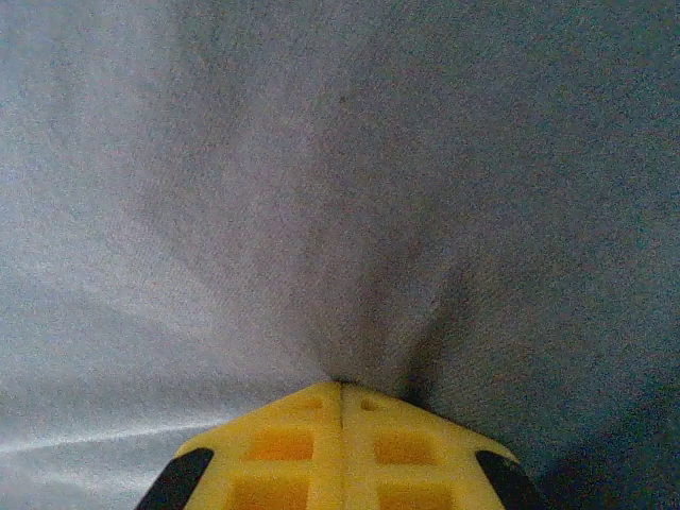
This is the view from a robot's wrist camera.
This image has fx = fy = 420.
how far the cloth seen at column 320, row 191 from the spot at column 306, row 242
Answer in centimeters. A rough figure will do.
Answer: Just about 1 cm.
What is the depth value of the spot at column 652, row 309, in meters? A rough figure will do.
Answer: That's 0.06 m.
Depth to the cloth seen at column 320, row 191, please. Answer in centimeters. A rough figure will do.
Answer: Somewhere near 7 cm.
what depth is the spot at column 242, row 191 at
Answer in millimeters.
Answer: That's 78 mm.
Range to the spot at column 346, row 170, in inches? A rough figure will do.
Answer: Looks like 3 in.
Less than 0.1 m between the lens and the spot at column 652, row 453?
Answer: Yes
